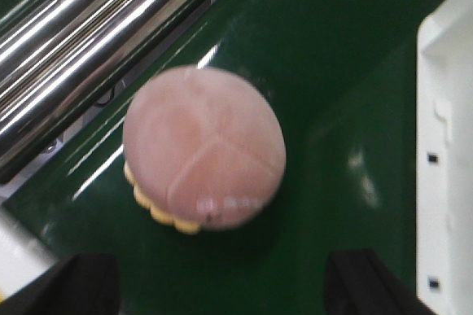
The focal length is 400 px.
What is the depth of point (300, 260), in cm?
26.1
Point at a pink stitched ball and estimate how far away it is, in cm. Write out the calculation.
Position in the image: (204, 149)
Edges: (194, 66), (213, 229)
Apparent size = sqrt((213 - 194)^2 + (229 - 66)^2) = 164 px
True size: about 8.9 cm
Distance from the camera = focal length * true size / apparent size = 400 * 8.9 / 164 = 21.7 cm
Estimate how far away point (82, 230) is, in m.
0.258
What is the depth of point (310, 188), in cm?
27.2
